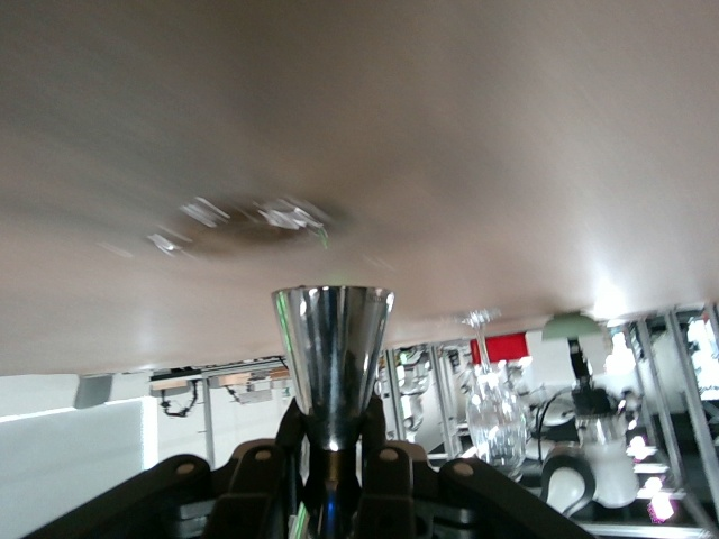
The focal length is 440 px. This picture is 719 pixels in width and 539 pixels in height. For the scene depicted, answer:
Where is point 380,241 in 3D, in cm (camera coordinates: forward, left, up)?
(16.9, -0.7, 1.3)

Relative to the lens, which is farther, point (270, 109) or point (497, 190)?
point (497, 190)

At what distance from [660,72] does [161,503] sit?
5.36 inches

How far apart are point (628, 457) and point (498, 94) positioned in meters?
1.03

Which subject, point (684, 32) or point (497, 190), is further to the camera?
point (497, 190)

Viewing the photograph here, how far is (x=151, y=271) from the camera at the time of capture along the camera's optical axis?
0.541 feet

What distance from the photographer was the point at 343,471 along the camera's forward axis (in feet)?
0.43

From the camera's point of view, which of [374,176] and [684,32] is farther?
[374,176]

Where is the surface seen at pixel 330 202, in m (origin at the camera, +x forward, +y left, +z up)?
(0.121, 0.009, 0.020)

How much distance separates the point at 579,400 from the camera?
91.8cm

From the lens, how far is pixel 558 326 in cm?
98.9

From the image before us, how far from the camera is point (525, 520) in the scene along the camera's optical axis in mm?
91

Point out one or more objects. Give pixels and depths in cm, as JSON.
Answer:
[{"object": "shiny steel conical jigger", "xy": [333, 357], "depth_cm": 12.7}]

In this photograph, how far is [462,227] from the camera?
0.16m

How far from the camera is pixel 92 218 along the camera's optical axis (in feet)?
0.36

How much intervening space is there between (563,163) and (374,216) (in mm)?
55

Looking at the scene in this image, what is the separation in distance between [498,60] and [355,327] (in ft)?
0.26

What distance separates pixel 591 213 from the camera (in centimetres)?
16.9
